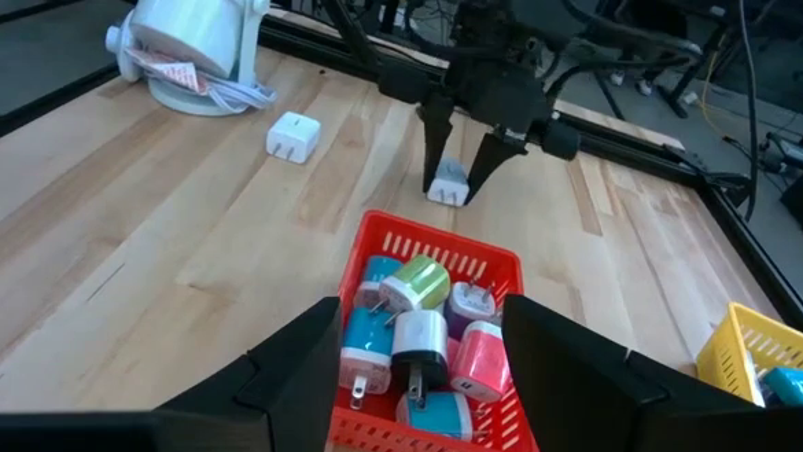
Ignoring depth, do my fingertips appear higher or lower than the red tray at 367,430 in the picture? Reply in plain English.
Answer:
In the picture, the fingertips appear higher than the red tray at 367,430.
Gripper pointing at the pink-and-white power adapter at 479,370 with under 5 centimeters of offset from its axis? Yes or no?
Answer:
No.
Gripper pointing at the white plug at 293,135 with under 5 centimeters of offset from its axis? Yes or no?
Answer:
No.
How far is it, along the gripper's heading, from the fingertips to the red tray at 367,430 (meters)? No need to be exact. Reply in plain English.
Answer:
The along-axis distance from the fingertips to the red tray at 367,430 works out to 0.08 meters.
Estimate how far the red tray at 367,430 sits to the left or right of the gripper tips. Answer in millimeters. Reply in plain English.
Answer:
To line the gripper up with the red tray at 367,430, it needs to move 22 millimeters to the left.
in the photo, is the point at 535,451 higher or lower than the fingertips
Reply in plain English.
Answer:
The point at 535,451 is lower in the photo.
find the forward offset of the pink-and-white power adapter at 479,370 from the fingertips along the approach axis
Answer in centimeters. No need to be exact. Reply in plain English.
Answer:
The approach-axis offset between the TCP and the pink-and-white power adapter at 479,370 is 10 centimeters.
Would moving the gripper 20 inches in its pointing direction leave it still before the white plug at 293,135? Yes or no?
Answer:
No.
